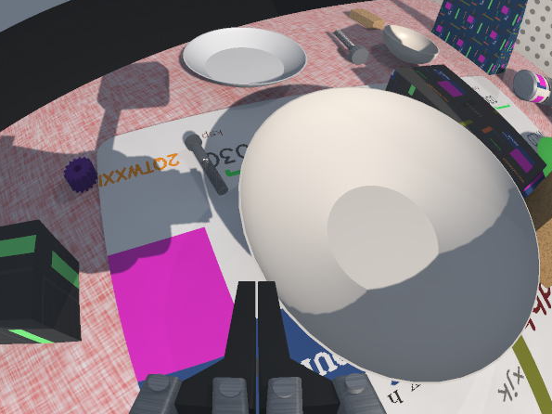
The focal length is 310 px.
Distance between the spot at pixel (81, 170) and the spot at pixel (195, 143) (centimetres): 8.7
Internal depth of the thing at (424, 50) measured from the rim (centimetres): 2.5
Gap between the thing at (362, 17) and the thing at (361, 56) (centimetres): 9.3
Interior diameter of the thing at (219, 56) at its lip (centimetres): 12.4
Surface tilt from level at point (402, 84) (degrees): 89
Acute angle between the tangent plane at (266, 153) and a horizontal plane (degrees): 50
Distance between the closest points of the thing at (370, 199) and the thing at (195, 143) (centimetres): 3.3
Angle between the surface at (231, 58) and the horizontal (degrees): 0
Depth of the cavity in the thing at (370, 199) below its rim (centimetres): 4.7
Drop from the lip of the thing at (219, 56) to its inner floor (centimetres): 1.7
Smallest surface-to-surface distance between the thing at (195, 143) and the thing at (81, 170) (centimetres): 7.2
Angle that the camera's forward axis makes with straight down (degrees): 34
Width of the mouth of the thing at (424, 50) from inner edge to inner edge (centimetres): 8.1
